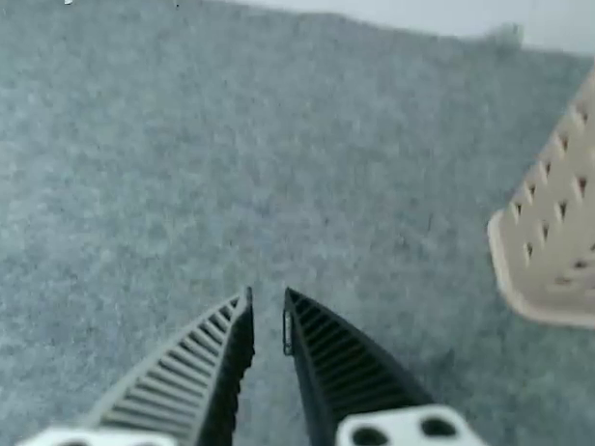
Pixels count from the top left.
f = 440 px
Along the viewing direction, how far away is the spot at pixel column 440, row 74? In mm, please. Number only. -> 338
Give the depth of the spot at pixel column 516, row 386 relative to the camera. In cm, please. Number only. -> 18.9
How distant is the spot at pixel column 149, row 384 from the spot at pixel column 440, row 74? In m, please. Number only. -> 0.323
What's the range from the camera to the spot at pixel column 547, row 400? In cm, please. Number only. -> 18.5
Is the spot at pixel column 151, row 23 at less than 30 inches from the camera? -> yes
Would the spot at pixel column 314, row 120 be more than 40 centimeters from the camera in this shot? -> no
